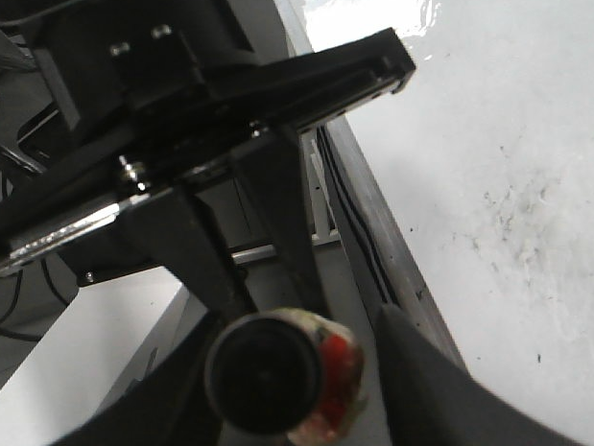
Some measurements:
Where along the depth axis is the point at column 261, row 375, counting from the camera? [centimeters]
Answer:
6.5
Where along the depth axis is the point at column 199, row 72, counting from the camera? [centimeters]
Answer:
12.9
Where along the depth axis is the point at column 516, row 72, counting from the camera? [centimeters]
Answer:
26.6
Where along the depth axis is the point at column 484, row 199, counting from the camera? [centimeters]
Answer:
26.2
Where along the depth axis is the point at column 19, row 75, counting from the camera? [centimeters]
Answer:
34.2
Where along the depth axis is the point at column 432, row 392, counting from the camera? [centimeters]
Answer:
7.4
